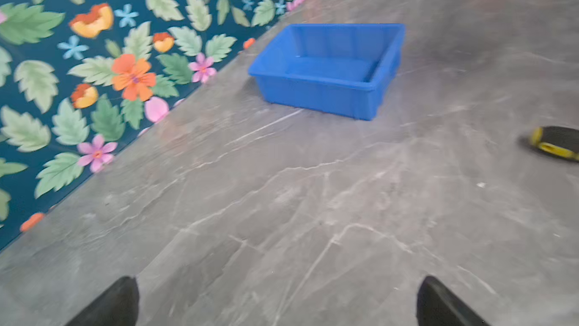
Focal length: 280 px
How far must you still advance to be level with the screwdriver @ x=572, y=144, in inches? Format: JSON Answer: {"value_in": 6.2}
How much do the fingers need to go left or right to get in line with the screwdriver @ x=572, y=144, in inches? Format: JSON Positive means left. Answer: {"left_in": -10.4}
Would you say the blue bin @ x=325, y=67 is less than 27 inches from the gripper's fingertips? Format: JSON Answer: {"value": true}
